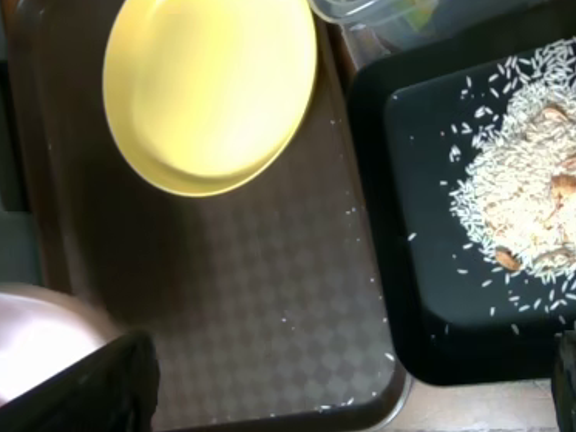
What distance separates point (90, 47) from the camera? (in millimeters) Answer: approximately 441 mm
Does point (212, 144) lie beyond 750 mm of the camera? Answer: no
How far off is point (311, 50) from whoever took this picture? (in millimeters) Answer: approximately 326 mm
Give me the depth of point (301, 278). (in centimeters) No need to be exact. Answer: approximately 35 cm
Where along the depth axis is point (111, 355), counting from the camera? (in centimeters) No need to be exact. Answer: approximately 10 cm
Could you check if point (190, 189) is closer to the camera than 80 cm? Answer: yes
